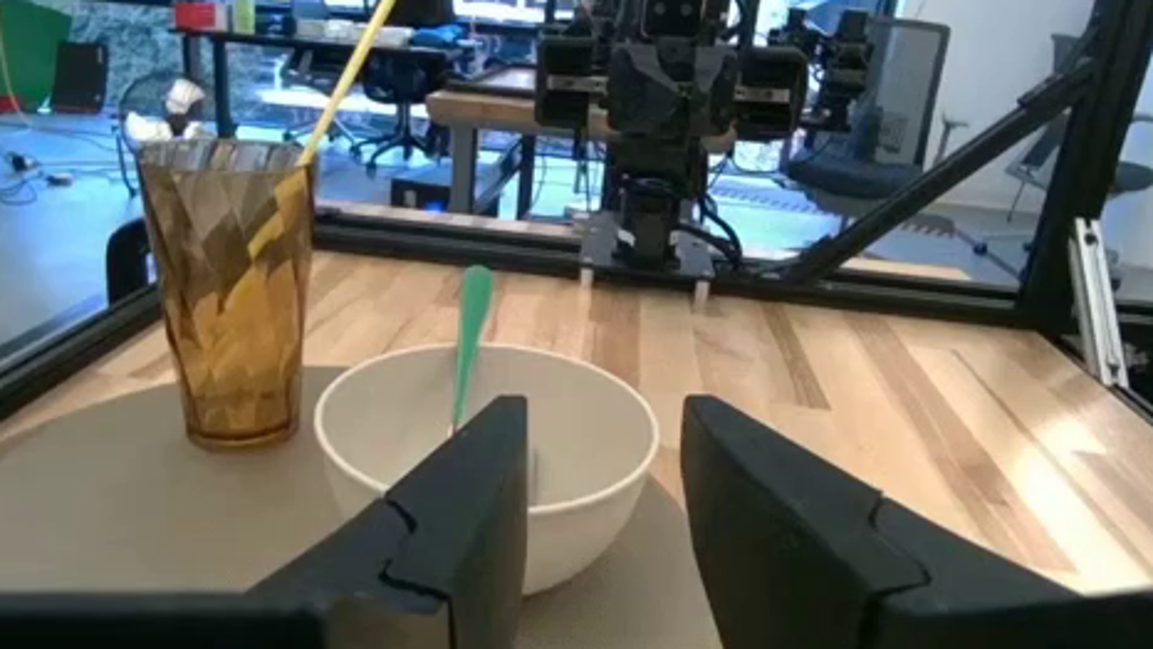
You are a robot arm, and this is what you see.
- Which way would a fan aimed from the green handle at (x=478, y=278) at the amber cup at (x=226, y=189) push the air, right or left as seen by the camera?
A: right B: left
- B
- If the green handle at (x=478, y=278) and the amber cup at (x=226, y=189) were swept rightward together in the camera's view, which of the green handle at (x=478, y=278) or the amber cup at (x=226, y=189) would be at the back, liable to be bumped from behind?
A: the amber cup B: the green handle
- A
